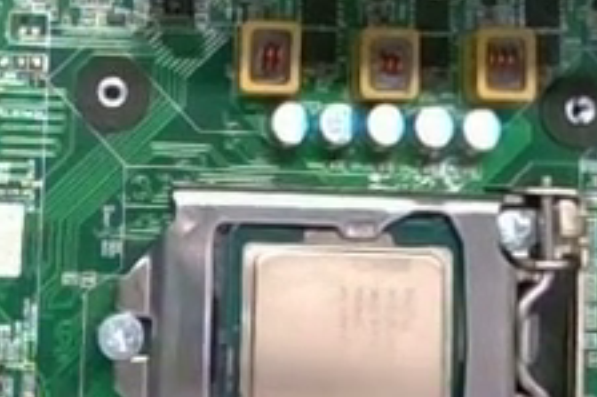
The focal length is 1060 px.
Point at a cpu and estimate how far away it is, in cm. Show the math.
Pixel: (353, 342)
Endpoints: (243, 343), (449, 343)
Apparent size = 449 - 243 = 206 px
True size ≈ 3.1 cm
Depth = focal length * true size / apparent size = 1060 * 3.1 / 206 = 16.0 cm
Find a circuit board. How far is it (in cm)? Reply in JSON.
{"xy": [118, 62], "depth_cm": 16.8}
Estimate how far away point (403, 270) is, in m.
0.162
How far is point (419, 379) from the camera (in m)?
0.161
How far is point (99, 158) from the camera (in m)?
0.167
